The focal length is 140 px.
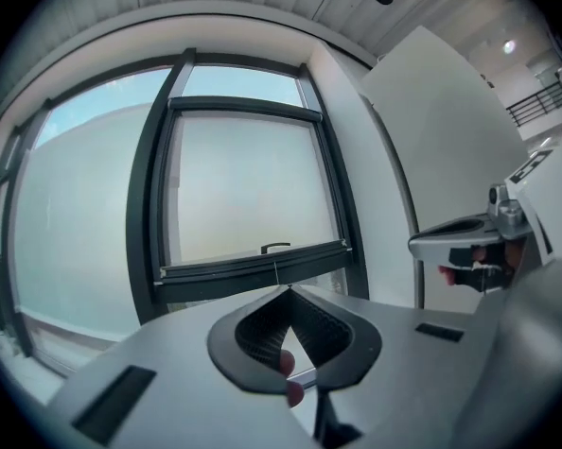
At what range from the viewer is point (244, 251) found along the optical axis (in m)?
0.588

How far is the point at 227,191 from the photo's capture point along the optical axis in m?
0.601

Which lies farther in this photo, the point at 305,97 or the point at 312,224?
the point at 305,97

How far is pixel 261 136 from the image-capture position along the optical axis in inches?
27.26

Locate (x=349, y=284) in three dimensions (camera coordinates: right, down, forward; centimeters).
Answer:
(36.9, 32.9, 70.0)

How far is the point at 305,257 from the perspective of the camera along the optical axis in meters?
0.597

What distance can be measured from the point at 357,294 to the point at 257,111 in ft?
3.577

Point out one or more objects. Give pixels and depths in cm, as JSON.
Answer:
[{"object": "bar", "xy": [254, 267], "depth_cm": 52.7}]

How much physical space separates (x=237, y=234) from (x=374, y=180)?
64.1 centimetres

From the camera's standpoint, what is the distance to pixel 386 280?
52.0 cm

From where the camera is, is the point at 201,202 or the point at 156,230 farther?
the point at 201,202

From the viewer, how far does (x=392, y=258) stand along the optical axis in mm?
492

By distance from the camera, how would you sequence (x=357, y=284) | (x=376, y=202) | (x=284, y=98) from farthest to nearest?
(x=284, y=98)
(x=357, y=284)
(x=376, y=202)

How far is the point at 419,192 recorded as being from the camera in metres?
0.347

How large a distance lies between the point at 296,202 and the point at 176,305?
69.8 centimetres

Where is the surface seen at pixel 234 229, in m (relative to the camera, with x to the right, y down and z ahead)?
(-0.197, 0.021, 0.589)

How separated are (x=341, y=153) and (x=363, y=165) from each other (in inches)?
6.93

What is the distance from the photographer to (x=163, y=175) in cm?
46.4
